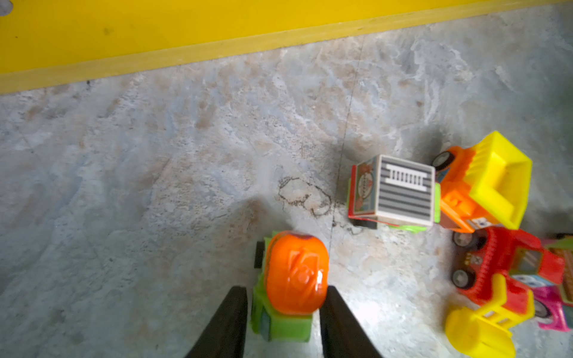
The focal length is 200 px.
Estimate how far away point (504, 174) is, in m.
0.11
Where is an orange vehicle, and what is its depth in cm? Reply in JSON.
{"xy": [484, 173], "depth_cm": 9.9}
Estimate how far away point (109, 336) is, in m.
0.10
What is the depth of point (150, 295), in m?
0.10
